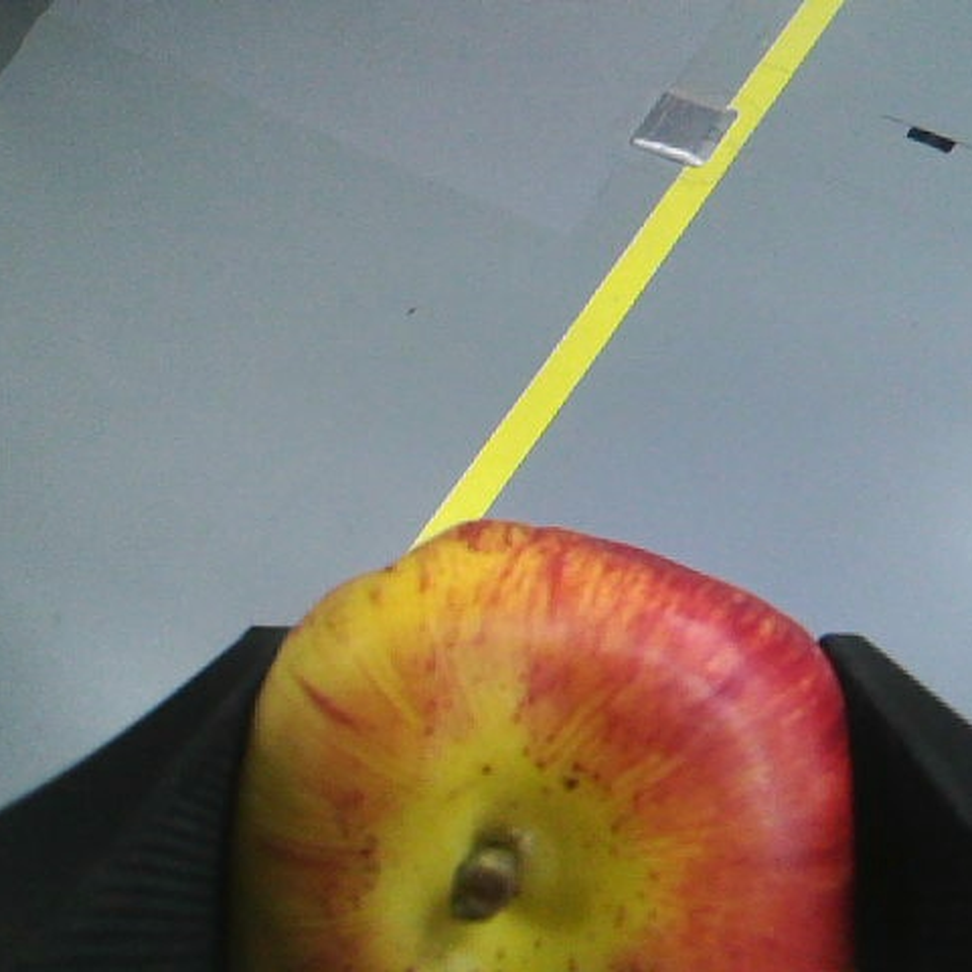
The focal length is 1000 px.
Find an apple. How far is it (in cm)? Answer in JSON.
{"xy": [543, 748], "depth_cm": 9.5}
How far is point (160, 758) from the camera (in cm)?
9.0
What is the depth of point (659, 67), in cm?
156.4
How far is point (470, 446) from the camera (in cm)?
130.1
